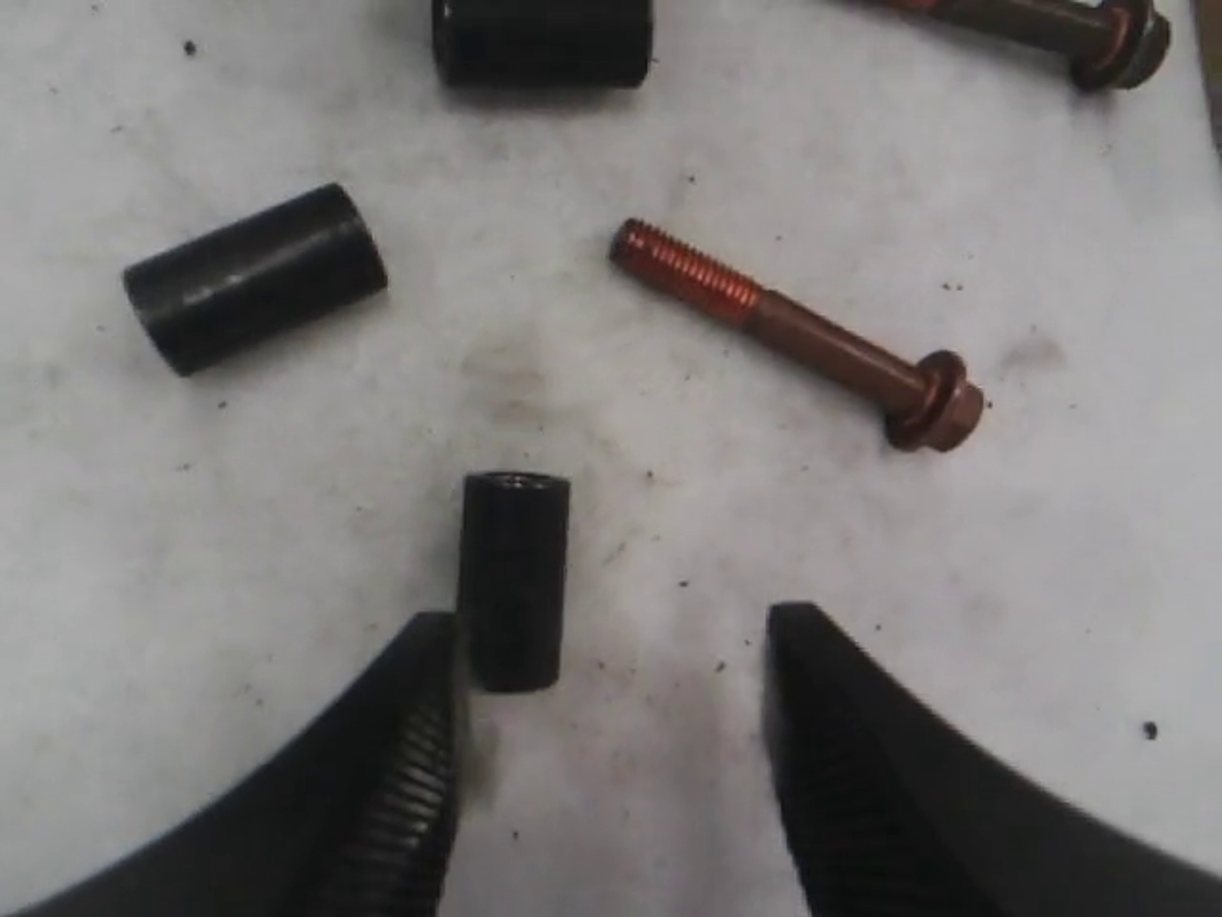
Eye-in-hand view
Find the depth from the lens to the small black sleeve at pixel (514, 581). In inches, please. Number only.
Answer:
6
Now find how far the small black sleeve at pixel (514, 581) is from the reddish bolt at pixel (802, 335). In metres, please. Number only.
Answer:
0.07
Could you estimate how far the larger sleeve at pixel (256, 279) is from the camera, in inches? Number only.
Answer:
5
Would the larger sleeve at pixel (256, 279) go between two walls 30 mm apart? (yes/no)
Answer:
yes
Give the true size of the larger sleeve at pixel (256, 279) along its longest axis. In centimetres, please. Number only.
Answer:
3
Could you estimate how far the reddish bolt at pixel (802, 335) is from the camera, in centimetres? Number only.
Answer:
16
